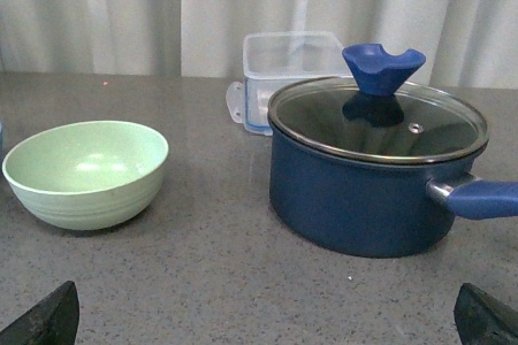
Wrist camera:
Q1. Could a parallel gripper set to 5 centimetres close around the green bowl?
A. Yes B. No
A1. B. No

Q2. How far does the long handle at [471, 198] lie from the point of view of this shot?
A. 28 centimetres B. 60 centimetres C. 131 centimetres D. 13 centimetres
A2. A. 28 centimetres

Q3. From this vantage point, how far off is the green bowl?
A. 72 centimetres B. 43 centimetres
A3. B. 43 centimetres

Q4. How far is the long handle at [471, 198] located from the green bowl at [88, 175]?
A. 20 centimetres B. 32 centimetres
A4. B. 32 centimetres

